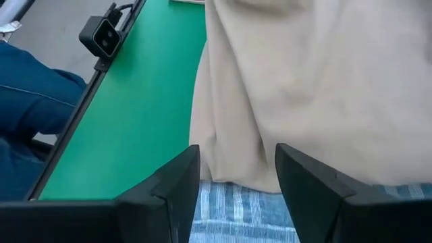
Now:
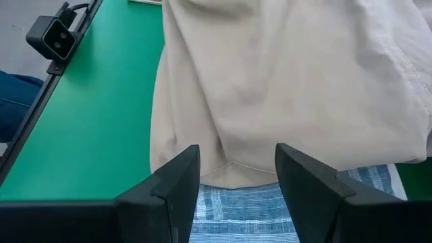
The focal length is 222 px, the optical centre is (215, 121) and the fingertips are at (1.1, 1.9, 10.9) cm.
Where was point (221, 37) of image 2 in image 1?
[267, 35]
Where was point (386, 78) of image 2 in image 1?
out of view
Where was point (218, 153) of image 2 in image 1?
[259, 155]
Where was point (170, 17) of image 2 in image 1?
[213, 14]
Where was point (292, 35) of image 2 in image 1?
[346, 32]
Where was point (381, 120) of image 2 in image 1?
out of view
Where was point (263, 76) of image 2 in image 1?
[312, 76]
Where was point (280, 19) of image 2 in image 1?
[333, 16]
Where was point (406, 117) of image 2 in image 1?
out of view
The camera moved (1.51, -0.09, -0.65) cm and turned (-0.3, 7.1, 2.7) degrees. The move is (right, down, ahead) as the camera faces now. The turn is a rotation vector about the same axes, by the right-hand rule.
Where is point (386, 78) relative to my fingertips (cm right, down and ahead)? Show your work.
In image 1: out of view, so can't triangulate
Depth ~ 18.0 cm
Right of the camera ~ 14.1 cm
Down from the camera ~ -3.6 cm
Offset = (right, down, depth) - fingertips = (14.1, -3.6, 18.0) - (1.1, 1.9, 10.9) = (13.0, -5.5, 7.1) cm
Is that point where the fingertips would close? no
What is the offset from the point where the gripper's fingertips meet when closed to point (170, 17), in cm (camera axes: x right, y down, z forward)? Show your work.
In image 1: (213, 14)
Lens distortion: small, but the point shifts too little to triangulate reliably
Depth ~ 24.2 cm
Right of the camera ~ -4.9 cm
Down from the camera ~ -11.5 cm
Offset = (right, down, depth) - fingertips = (-4.9, -11.5, 24.2) - (1.1, 1.9, 10.9) = (-6.0, -13.4, 13.3) cm
Is that point where the fingertips would close? no
